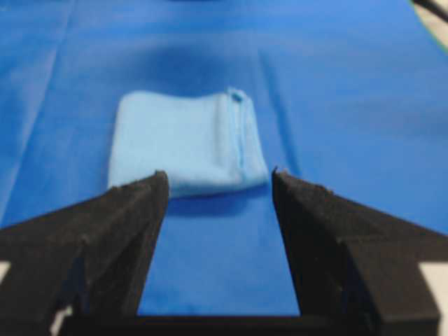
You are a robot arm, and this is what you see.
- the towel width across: 154 mm.
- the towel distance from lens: 460 mm.
